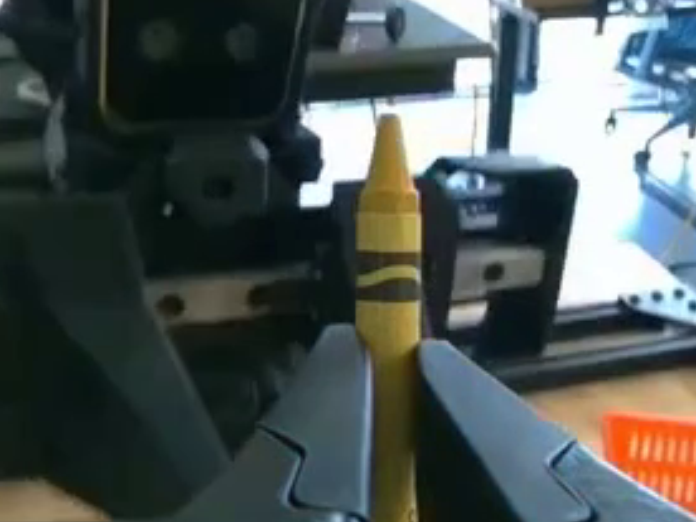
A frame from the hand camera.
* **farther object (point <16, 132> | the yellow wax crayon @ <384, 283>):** Point <16, 132>.
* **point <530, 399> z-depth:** 58.9 centimetres.
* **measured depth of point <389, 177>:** 10.4 centimetres.
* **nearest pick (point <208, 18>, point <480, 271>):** Point <208, 18>.
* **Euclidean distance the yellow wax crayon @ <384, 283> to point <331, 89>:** 79.9 centimetres.
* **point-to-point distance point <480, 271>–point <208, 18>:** 8.9 centimetres.
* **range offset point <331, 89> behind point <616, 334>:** 23.4 centimetres.
